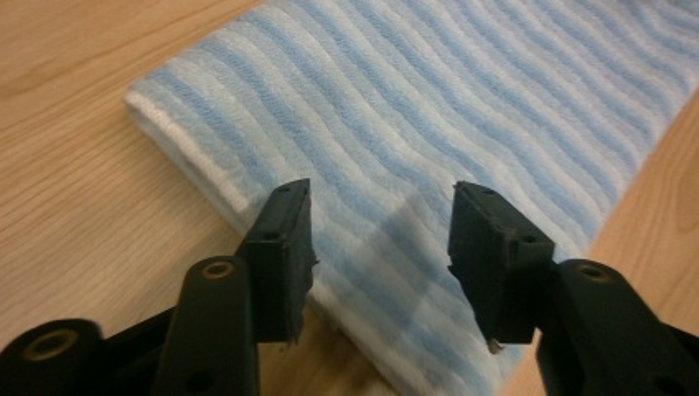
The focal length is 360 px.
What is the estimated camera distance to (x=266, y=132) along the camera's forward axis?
106 mm

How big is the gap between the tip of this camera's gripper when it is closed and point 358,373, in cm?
5.2

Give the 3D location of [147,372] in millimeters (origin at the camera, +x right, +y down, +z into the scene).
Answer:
(-34, 30, 61)

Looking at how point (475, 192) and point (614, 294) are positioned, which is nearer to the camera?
point (614, 294)

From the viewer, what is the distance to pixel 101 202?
121mm

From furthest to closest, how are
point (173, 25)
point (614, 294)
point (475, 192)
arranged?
point (173, 25), point (475, 192), point (614, 294)

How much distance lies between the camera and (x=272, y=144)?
0.106 m

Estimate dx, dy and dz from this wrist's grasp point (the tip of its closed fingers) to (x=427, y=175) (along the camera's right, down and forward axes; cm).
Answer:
(1.5, -1.4, 0.4)

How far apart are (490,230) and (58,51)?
6.52 inches

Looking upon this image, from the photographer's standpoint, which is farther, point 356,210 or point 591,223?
point 591,223

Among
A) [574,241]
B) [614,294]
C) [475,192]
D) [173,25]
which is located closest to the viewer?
[614,294]

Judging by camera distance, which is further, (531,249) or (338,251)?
(338,251)

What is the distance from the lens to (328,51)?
0.424 feet

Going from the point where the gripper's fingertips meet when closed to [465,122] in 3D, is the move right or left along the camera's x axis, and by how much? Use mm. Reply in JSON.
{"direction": "right", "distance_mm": 33}

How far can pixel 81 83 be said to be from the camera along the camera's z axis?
0.437 feet

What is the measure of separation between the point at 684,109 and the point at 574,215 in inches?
4.43

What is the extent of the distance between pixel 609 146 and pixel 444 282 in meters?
0.107

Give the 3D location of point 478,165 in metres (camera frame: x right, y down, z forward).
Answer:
(0.045, -0.011, 0.124)

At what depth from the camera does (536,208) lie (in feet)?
0.400

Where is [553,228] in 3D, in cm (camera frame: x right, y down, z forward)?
(7.0, 1.1, 12.1)

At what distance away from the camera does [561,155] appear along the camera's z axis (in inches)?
5.39

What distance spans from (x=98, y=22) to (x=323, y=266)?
0.450 feet

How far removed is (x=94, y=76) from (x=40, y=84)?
1.8 centimetres

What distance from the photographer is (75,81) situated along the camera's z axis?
13.3 centimetres

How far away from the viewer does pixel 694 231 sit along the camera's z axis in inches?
6.01

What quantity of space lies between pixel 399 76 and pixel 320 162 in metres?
0.052

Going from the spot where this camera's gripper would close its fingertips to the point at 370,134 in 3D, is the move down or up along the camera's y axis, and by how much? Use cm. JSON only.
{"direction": "up", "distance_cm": 2.8}
